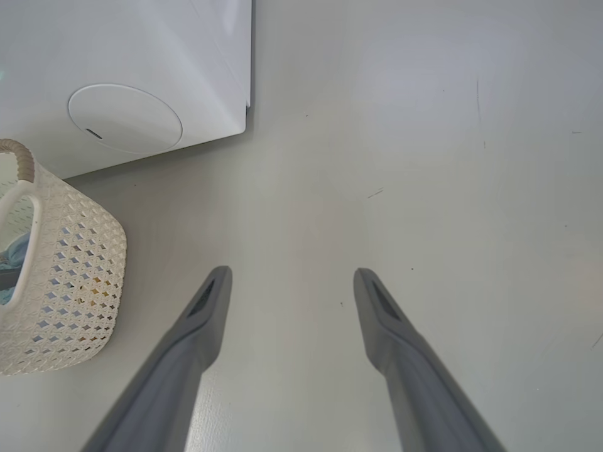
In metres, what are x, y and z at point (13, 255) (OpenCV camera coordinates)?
(-0.361, 0.038, 0.354)

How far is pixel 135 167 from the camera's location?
389 millimetres

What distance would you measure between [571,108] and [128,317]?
1.555ft

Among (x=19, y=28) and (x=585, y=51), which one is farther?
(x=585, y=51)

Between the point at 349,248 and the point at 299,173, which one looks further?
the point at 299,173

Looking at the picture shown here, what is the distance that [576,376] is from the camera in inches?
8.38

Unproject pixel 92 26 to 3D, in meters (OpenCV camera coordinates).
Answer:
(-0.148, -0.142, 0.202)

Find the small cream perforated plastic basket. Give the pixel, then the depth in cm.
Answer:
(69, 283), 26.2 cm

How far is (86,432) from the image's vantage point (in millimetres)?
297

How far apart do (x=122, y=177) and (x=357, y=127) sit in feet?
0.99

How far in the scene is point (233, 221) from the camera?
1.064ft

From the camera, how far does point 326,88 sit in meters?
0.35

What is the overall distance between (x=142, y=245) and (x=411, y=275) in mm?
291

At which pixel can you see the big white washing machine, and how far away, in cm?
(69, 49), 21.7 cm

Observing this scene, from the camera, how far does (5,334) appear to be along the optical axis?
8.09 inches

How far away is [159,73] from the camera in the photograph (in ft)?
0.82

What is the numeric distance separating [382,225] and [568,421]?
0.608ft

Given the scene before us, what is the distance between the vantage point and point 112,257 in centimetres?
31.7

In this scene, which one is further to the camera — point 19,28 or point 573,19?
point 573,19
